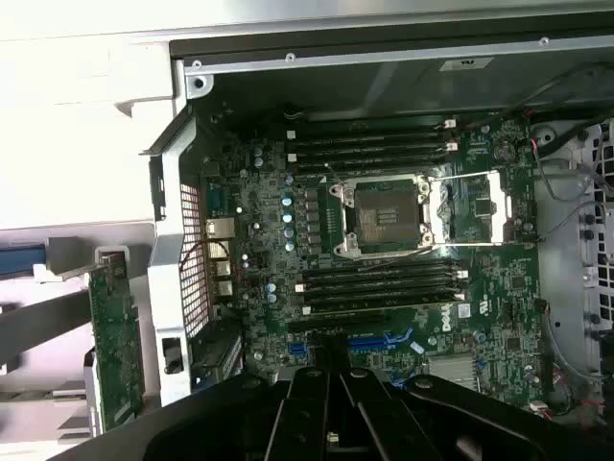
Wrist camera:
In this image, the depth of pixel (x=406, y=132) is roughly 35.1 centimetres.
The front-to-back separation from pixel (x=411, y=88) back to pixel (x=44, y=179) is 8.3 centimetres.
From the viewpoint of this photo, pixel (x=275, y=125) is 34.7 centimetres away.
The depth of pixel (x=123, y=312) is 32.7 centimetres.
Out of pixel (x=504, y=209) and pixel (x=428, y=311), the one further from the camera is pixel (x=428, y=311).
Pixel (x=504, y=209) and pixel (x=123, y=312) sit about 33.2 centimetres from each other.
